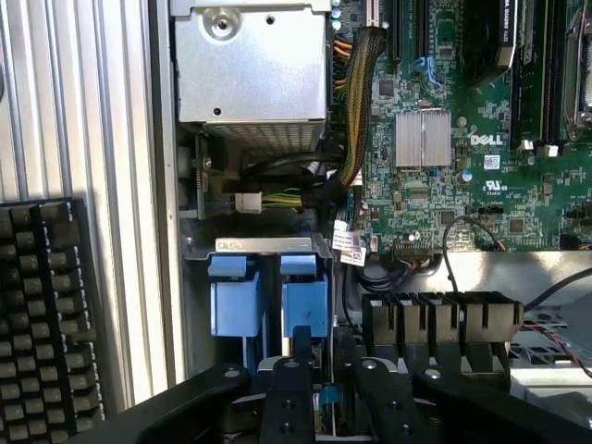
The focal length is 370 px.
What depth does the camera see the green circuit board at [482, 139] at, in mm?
It's roughly 297mm from the lens.
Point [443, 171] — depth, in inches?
Point [443, 171] sits about 11.8in away.
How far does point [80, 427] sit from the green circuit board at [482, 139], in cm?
It comes to 42.4cm.
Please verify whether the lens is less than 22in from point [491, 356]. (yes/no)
Yes.
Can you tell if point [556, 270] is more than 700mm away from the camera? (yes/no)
No.
